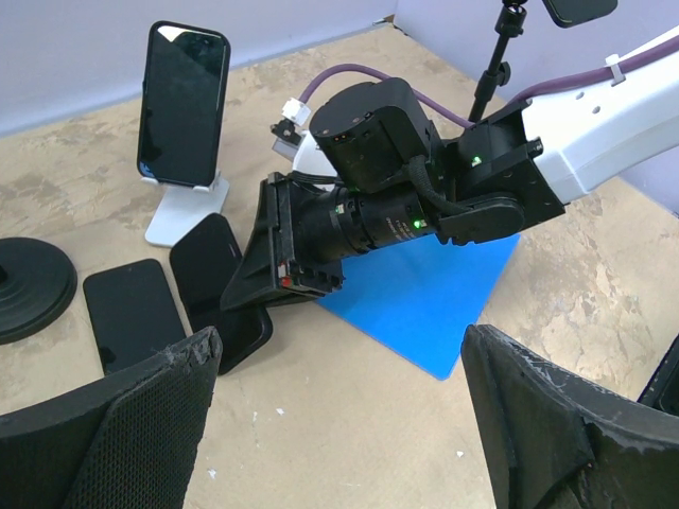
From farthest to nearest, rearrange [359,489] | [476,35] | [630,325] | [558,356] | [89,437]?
[476,35], [630,325], [558,356], [359,489], [89,437]

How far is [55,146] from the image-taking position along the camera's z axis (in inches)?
22.35

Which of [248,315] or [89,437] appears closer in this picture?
[89,437]

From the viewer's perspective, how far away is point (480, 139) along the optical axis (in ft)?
1.007

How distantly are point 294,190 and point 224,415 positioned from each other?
0.201 meters

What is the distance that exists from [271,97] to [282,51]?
0.155 meters

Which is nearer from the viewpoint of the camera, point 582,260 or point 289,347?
point 289,347

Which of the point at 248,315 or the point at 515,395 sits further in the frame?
the point at 248,315

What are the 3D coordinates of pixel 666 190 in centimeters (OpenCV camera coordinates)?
(52.6, -10.3, 68.9)

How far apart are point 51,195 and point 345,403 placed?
39.2 cm

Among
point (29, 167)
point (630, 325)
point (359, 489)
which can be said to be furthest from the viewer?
point (29, 167)

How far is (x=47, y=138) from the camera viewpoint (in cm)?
57.6

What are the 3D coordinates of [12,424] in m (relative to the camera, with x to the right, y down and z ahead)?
(-0.053, 0.028, 0.078)

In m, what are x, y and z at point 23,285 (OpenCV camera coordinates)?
(-0.285, 0.028, 0.432)

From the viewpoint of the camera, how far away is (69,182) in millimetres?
536

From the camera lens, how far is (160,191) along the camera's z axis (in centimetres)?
54.5

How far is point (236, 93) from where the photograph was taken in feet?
2.237

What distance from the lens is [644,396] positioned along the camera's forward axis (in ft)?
1.483

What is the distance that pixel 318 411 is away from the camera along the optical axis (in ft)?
1.338

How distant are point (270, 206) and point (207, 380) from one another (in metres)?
0.256

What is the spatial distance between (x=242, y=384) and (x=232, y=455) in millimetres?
61

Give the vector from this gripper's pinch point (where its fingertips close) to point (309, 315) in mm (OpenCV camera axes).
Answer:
(-34, 36, 320)

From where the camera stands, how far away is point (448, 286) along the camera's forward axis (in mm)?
508

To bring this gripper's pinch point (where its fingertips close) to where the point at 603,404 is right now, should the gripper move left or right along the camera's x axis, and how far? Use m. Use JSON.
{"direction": "right", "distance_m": 0.046}

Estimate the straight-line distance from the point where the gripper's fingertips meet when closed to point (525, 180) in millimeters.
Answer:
191

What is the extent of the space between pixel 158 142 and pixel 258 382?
0.824 feet

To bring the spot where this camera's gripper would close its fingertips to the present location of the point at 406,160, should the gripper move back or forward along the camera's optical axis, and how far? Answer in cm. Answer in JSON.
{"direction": "forward", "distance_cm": 14.7}
